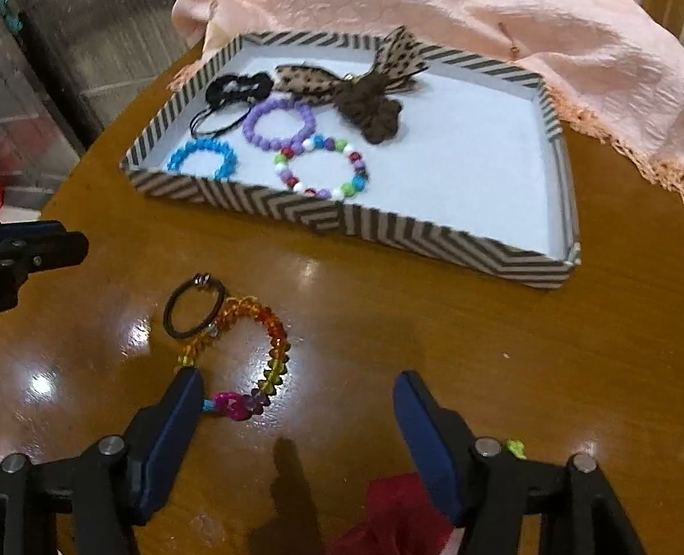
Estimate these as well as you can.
<question>In this picture, how far from the camera is the red cloth seen at <387, 542> in centimetres? No need to be exact.</question>
<answer>Roughly 13 cm</answer>
<question>Is it the case that the point at <170, 269> lies farther from the camera than the point at <225, 396>?</question>
<answer>Yes</answer>
<question>What is the depth value of the point at <256, 466> in centimetres? No need to be exact.</question>
<answer>Roughly 16 cm</answer>
<question>How far back from the lens is the point at <149, 497> in centimetres? No need to be exact.</question>
<answer>Roughly 6 cm</answer>
<question>Which sits in front relative to the camera, the point at <95, 498> or the point at <574, 242>?</question>
<answer>The point at <95, 498></answer>
<question>what's the real distance the point at <95, 498> to the red cloth seen at <387, 542>
I need it in centimetres. No need to be exact.</question>
<answer>Roughly 13 cm</answer>
<question>Find the distance between the point at <531, 443> and the camera. I need it in centimetres. No need to be exact.</question>
<answer>Roughly 16 cm</answer>
<question>how far is it the point at <531, 443> to the point at <574, 242>
I need it in centimetres. No need to be exact.</question>
<answer>Roughly 12 cm</answer>
